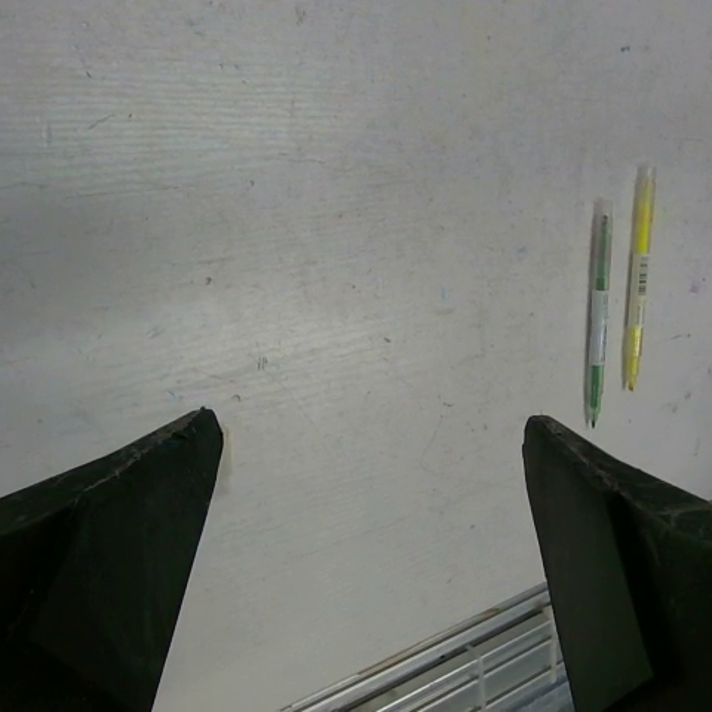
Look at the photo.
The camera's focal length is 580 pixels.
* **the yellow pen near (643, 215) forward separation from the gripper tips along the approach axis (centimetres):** 21.9
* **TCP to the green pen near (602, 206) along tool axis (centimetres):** 21.4
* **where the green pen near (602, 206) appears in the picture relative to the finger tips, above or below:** above
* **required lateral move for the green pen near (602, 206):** right
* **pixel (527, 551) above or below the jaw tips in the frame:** below
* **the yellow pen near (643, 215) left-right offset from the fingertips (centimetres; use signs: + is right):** 16.2
